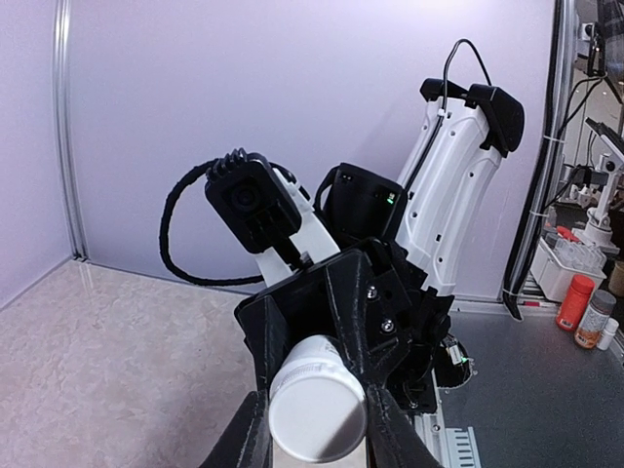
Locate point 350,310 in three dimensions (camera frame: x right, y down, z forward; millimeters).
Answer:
(16, 32, 144)

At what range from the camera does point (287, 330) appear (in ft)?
0.603

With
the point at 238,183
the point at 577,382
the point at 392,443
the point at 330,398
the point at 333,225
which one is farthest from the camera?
the point at 577,382

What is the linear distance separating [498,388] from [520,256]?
286 millimetres

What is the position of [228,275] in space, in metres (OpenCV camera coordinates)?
(-0.182, 0.088, 0.727)

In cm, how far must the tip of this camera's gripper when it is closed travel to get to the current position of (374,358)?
6.9

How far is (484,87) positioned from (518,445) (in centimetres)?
43.4

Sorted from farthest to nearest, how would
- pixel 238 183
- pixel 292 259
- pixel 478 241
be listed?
pixel 478 241, pixel 292 259, pixel 238 183

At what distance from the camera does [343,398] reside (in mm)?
86

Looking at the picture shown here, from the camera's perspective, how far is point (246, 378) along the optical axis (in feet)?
1.467

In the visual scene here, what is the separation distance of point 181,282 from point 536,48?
81.6 cm

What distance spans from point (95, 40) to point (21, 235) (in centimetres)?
44.8

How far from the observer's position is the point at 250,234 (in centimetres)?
18.0

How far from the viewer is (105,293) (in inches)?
23.08

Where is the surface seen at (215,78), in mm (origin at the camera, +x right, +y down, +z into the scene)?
(-178, -286, 571)

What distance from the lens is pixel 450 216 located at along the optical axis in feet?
1.190

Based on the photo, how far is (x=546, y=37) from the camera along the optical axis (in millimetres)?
449

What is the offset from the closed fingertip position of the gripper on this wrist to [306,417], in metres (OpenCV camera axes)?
(-0.003, -0.001, -0.009)

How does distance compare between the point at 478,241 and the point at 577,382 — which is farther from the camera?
the point at 478,241

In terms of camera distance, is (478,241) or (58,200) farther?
(58,200)

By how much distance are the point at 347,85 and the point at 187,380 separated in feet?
1.725

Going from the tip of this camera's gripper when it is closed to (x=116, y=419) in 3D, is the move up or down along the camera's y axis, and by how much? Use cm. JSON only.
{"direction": "down", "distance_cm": 18.3}

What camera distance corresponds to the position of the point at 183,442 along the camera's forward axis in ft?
1.106

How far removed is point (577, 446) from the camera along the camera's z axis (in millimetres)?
311

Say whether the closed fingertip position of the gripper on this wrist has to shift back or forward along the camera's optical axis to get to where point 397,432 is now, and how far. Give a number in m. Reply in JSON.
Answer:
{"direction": "back", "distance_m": 0.026}

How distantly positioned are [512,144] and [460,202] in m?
0.092

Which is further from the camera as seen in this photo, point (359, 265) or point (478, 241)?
point (478, 241)
